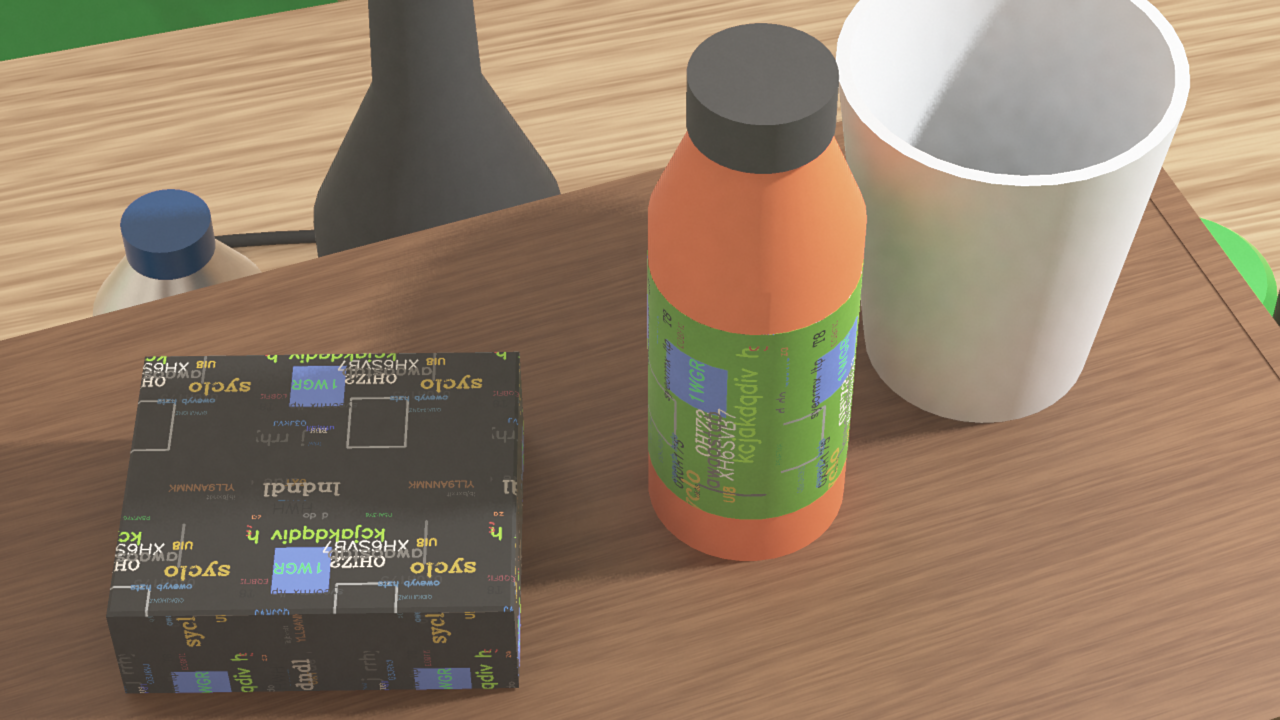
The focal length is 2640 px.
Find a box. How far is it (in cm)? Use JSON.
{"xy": [322, 524], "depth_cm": 56.7}
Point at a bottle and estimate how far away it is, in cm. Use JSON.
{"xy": [753, 300], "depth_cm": 53.4}
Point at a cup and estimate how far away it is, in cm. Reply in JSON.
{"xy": [986, 247], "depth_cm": 56.9}
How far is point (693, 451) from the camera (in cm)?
57.5
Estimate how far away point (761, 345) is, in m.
0.54
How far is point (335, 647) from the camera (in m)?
0.56
